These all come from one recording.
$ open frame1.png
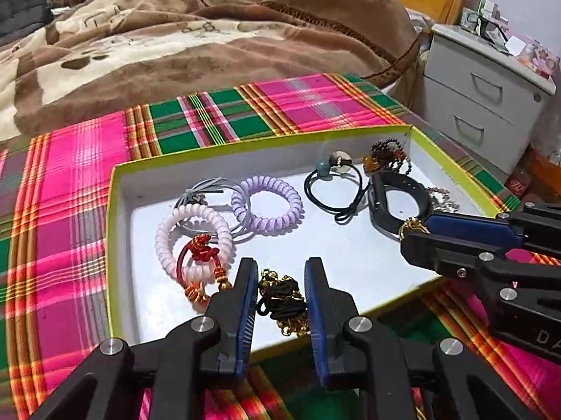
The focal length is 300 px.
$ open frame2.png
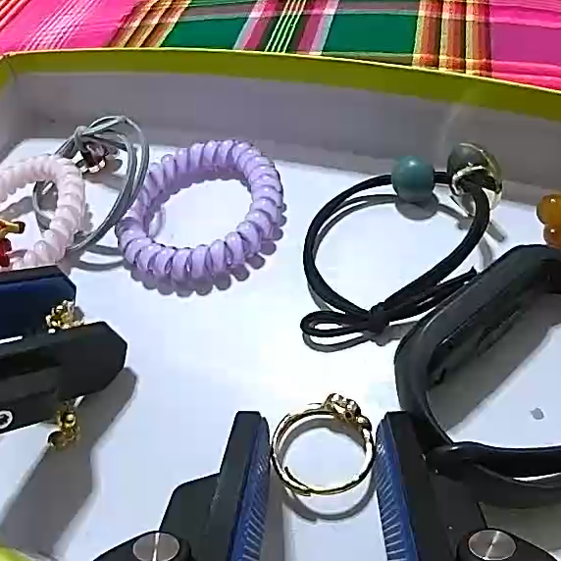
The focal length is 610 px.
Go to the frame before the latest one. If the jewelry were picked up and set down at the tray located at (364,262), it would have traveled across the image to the right.
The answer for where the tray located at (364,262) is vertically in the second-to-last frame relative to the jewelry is down.
